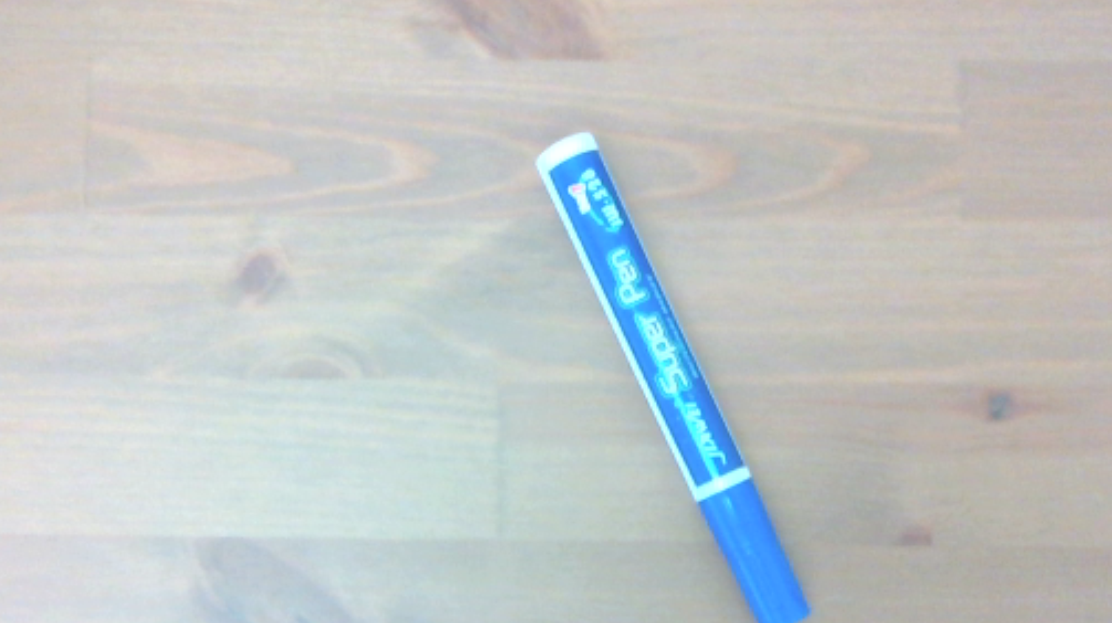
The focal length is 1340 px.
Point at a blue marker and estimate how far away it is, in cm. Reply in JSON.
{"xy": [571, 166], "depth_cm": 35.9}
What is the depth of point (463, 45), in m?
0.382
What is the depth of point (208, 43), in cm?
38.3
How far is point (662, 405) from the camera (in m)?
0.364
